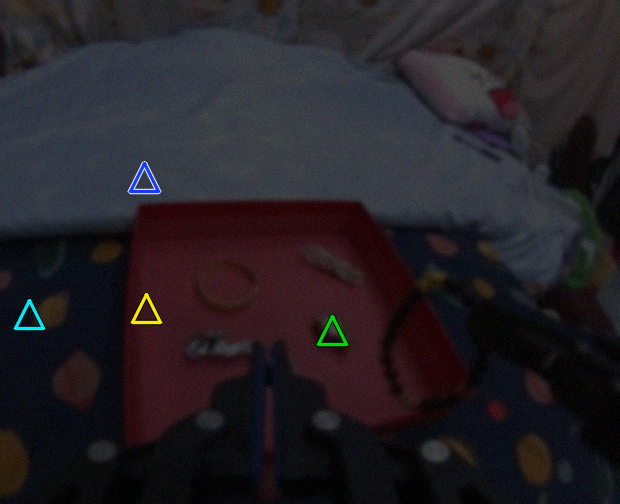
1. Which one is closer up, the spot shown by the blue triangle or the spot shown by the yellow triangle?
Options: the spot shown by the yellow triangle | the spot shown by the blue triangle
the spot shown by the yellow triangle
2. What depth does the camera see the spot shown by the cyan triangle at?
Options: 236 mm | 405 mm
236 mm
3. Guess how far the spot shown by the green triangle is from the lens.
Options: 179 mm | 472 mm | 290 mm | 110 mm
290 mm
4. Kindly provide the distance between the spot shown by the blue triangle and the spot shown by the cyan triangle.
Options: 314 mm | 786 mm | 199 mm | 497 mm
199 mm
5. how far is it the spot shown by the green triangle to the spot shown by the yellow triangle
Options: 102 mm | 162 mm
162 mm
